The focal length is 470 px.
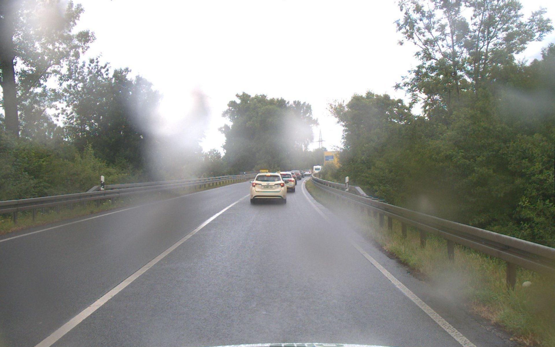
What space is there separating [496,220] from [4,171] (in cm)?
1404

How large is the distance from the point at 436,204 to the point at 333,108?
2766 cm

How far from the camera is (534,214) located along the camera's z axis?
7752 mm

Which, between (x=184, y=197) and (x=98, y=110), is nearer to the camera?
(x=184, y=197)

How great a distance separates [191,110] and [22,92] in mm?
15534

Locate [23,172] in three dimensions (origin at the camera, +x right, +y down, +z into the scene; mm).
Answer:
(-9092, 70, 16407)

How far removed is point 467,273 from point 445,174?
16.8ft

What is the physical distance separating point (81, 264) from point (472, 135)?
9.05 metres

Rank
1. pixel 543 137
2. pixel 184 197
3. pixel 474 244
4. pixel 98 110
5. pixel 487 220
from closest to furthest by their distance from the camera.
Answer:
pixel 474 244, pixel 543 137, pixel 487 220, pixel 184 197, pixel 98 110

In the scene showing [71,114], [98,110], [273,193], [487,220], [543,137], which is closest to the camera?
[543,137]

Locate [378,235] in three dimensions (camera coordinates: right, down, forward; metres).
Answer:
(2.20, 1.40, 10.60)

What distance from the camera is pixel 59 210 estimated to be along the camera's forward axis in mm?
15669

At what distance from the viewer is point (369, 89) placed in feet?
137

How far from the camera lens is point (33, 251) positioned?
29.3ft

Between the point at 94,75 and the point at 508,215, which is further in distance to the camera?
the point at 94,75

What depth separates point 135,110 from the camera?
3078 centimetres

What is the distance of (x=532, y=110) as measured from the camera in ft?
33.9

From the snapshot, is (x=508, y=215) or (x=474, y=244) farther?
(x=508, y=215)

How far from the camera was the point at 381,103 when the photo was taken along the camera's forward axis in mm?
34491

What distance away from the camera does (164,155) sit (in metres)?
41.2

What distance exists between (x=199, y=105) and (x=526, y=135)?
38821 millimetres

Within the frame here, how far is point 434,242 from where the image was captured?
9.10 metres

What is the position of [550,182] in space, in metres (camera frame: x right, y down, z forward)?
(4.47, 0.19, 7.79)
